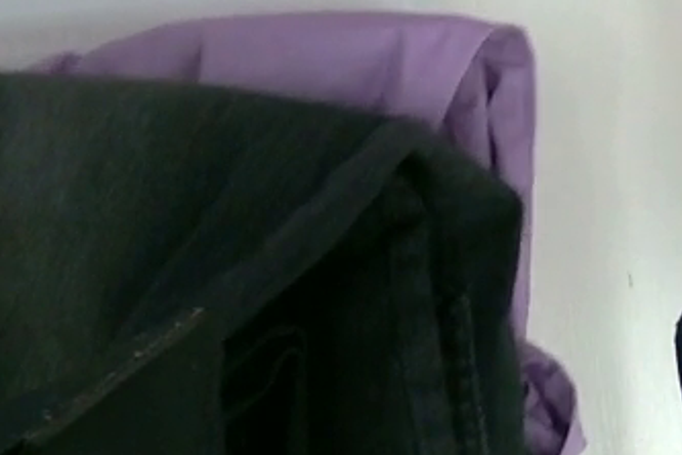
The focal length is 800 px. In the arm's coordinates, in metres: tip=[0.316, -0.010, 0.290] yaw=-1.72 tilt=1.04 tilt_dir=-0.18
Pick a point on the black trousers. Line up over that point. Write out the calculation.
Black trousers: at (5, 226)
Spot straight below the gripper: (435, 342)
Error right in the image ≈ -0.126 m
Error up in the image ≈ 0.034 m
Image right, in the arm's axes = (cos(yaw), sin(yaw)) = (cos(-1.72), sin(-1.72)) = (-0.149, -0.989)
Image up, in the arm's axes = (-sin(yaw), cos(yaw)) = (0.989, -0.149)
Move = error right × image right + error up × image up = -0.126 × (-0.149, -0.989) + 0.034 × (0.989, -0.149) = (0.052, 0.120) m
Target = tip + move = (0.316, -0.010) + (0.052, 0.120) = (0.368, 0.110) m
Distance to move = √(0.052² + 0.120²) = 0.131 m
Lined up to begin with (within 0.02 m)? 0.131 ≥ 0.02, so no
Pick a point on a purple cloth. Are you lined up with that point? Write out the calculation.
Purple cloth: at (451, 72)
Spot straight below the gripper: (435, 342)
Error right in the image ≈ 0.005 m
Error up in the image ≈ 0.080 m
Image right, in the arm's axes = (cos(yaw), sin(yaw)) = (cos(-1.72), sin(-1.72)) = (-0.149, -0.989)
Image up, in the arm's axes = (-sin(yaw), cos(yaw)) = (0.989, -0.149)
Move = error right × image right + error up × image up = 0.005 × (-0.149, -0.989) + 0.080 × (0.989, -0.149) = (0.078, -0.017) m
Target = tip + move = (0.316, -0.010) + (0.078, -0.017) = (0.394, -0.027) m
Distance to move = √(0.078² + (-0.017)²) = 0.080 m
Lined up (within 0.02 m)? 0.080 ≥ 0.02, so no
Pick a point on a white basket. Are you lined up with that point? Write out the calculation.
White basket: at (13, 25)
Spot straight below the gripper: (435, 342)
Error right in the image ≈ -0.178 m
Error up in the image ≈ 0.136 m
Image right, in the arm's axes = (cos(yaw), sin(yaw)) = (cos(-1.72), sin(-1.72)) = (-0.149, -0.989)
Image up, in the arm's axes = (-sin(yaw), cos(yaw)) = (0.989, -0.149)
Move = error right × image right + error up × image up = -0.178 × (-0.149, -0.989) + 0.136 × (0.989, -0.149) = (0.161, 0.156) m
Target = tip + move = (0.316, -0.010) + (0.161, 0.156) = (0.477, 0.146) m
Distance to move = √(0.161² + 0.156²) = 0.224 m
Lined up (within 0.02 m)? 0.224 ≥ 0.02, so no
